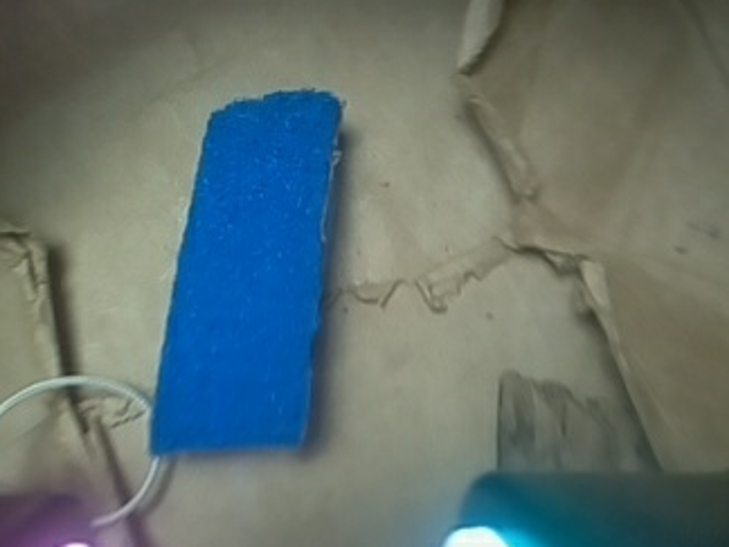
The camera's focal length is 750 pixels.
**Question:** Give me the range from the camera to the surface at (x=705, y=280). I need it in inches.
**Answer:** approximately 6.1 inches

**Question:** 10 inches — is the surface at (x=640, y=359) closer than that to the camera?
**Answer:** yep

**Question:** What is the Euclidean distance between the surface at (x=667, y=370) and the surface at (x=703, y=59) (inches)?
**Answer:** approximately 2.5 inches

**Question:** i need the depth for the surface at (x=586, y=23)
I need it in inches.
**Answer:** approximately 6.4 inches

**Question:** the depth at the surface at (x=345, y=208) (inches)?
**Answer:** approximately 6.2 inches

